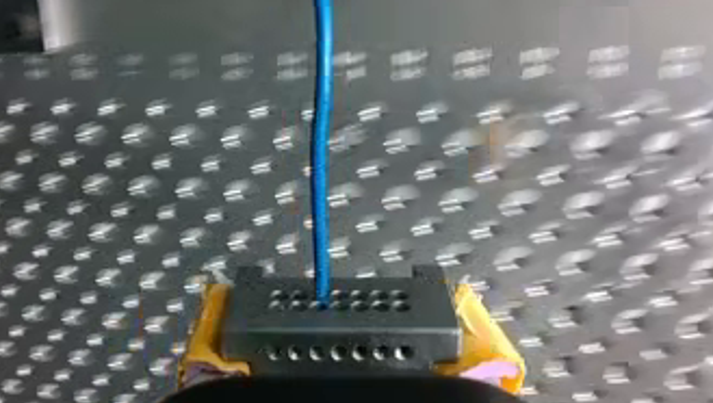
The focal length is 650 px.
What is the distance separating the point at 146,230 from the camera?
0.254 m

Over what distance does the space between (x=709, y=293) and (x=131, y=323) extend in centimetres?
21.7

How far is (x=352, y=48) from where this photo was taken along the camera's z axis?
0.216 metres

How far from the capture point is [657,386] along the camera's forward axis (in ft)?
0.757

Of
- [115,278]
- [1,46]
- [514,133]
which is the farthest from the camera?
[115,278]

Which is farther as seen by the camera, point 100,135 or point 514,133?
point 100,135

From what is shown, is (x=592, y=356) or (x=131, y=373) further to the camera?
(x=131, y=373)

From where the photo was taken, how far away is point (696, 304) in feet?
0.718

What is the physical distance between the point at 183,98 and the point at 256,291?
13.4cm

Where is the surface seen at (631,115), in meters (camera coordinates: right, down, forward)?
(0.084, -0.026, 0.205)

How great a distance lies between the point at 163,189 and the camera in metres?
0.247

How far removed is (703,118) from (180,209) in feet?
0.589

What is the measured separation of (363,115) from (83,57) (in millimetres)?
106

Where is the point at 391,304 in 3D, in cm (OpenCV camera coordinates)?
(0.6, 1.8, 11.4)

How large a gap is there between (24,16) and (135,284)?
10.9cm

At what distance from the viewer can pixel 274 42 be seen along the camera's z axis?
0.220 m

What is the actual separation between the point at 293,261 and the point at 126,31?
102mm

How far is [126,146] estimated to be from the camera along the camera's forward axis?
0.244 m

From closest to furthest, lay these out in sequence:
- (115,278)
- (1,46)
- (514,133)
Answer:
(514,133) < (1,46) < (115,278)

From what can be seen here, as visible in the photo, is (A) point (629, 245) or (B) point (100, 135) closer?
(A) point (629, 245)

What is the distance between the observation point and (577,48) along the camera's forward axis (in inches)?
7.94

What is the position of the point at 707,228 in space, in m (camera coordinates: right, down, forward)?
(0.110, 0.009, 0.210)

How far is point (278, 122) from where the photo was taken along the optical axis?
22.9 centimetres
